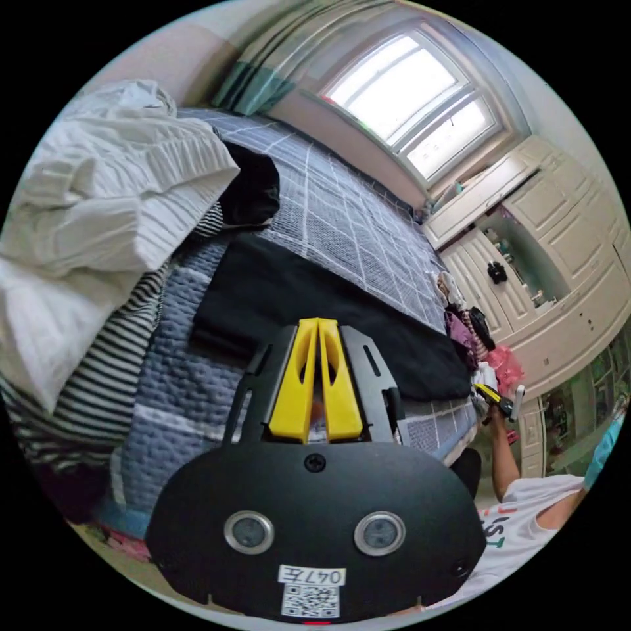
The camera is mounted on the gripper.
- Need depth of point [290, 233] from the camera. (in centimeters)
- 35 centimeters
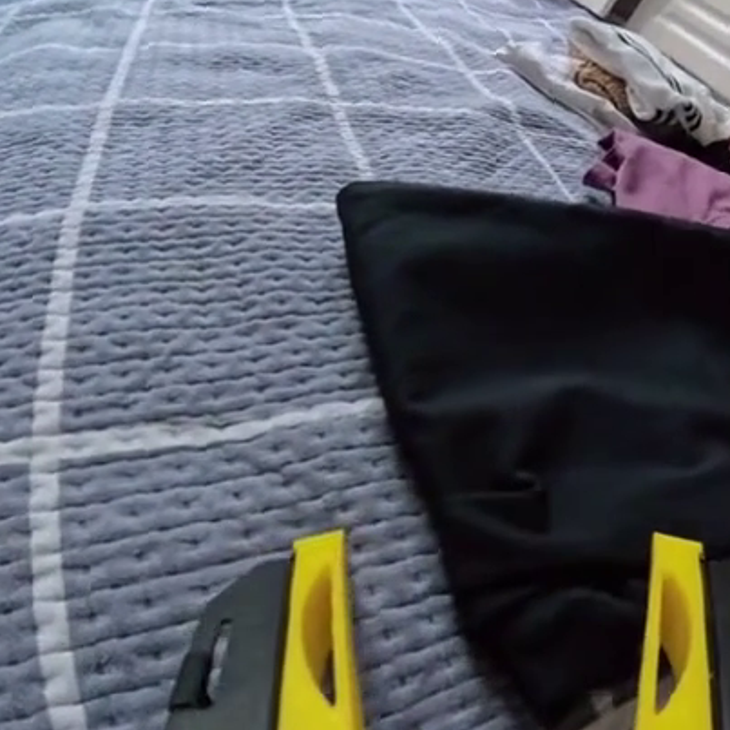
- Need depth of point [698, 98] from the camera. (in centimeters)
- 57 centimeters
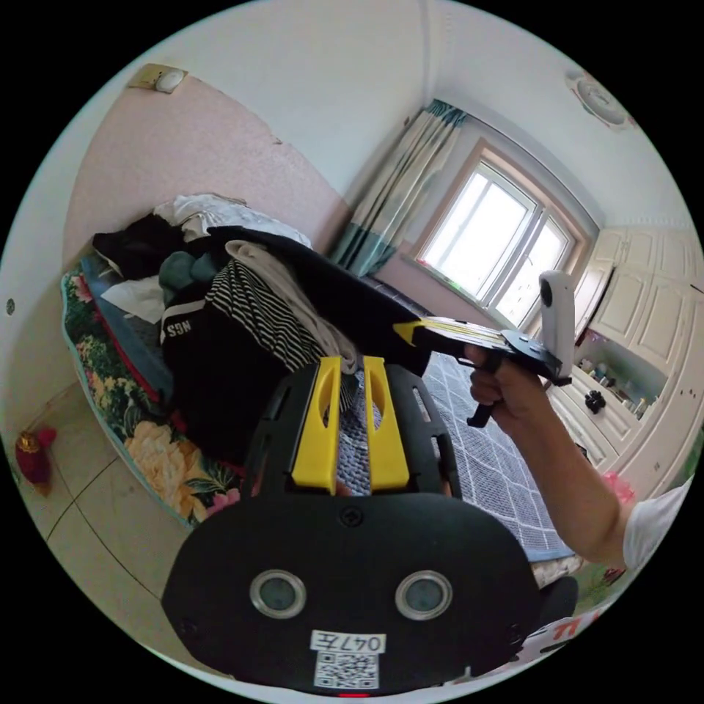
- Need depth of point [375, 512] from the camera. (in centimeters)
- 5 centimeters
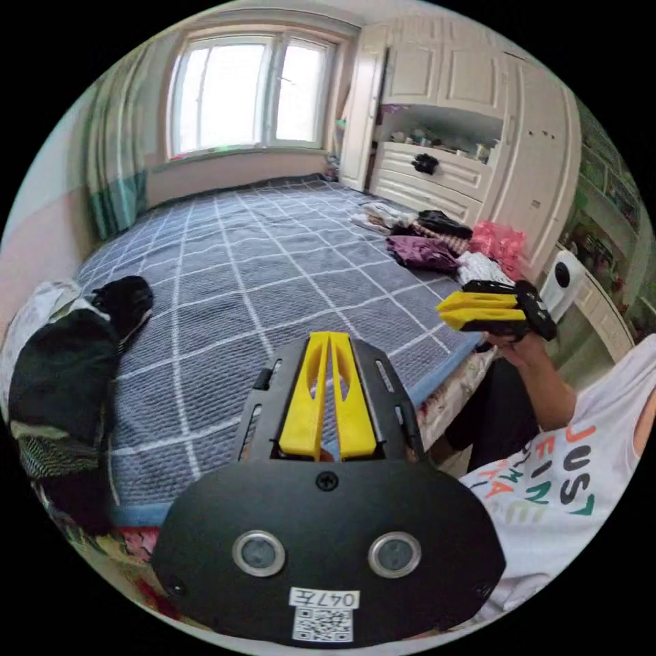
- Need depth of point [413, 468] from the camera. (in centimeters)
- 5 centimeters
